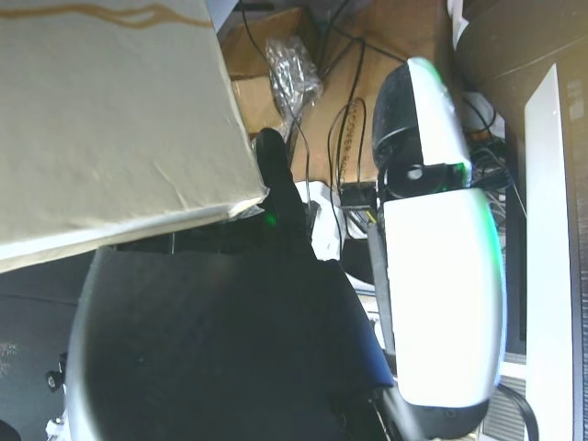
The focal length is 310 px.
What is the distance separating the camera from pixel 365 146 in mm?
574
